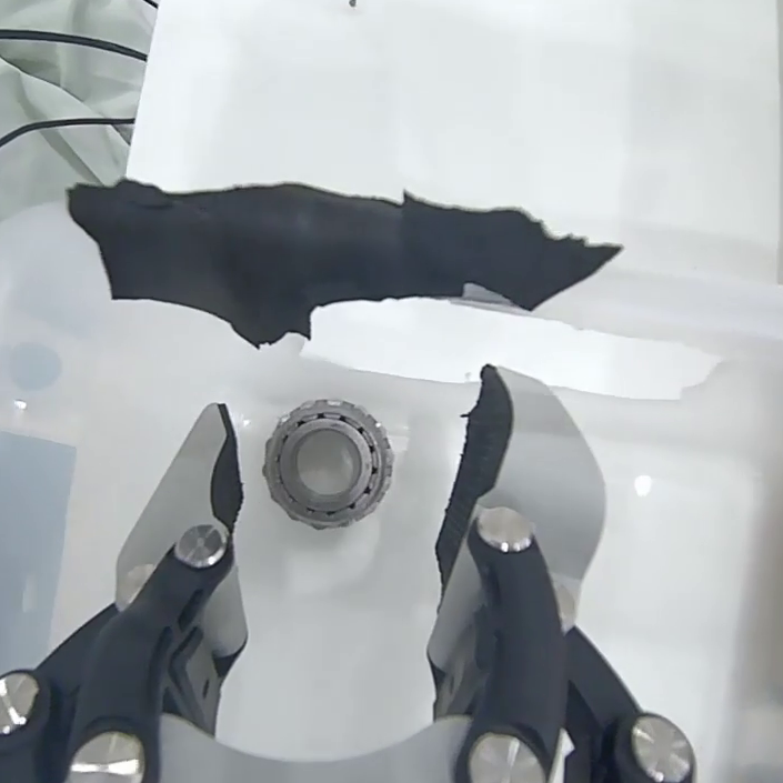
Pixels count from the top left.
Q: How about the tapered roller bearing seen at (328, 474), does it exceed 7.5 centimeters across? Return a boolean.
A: false
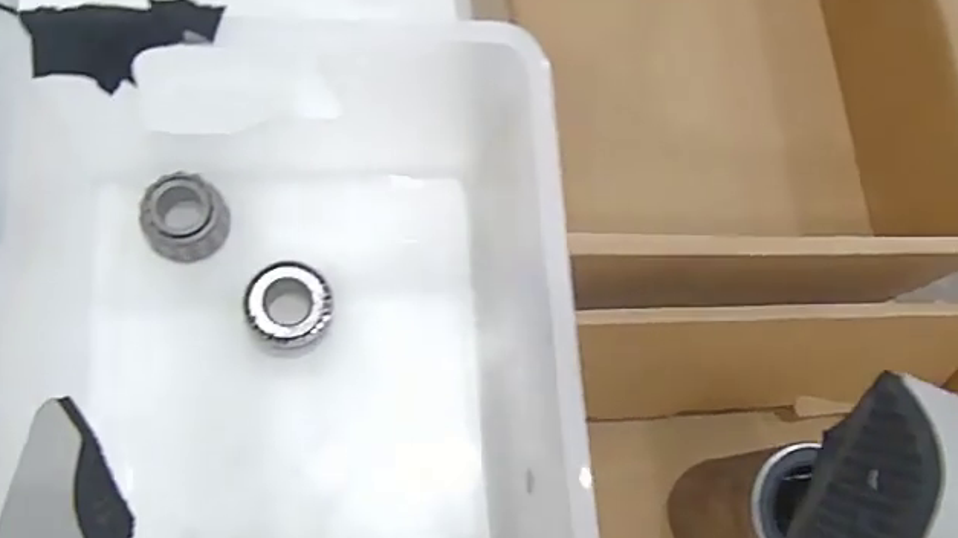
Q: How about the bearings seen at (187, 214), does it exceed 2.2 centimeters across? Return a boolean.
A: true
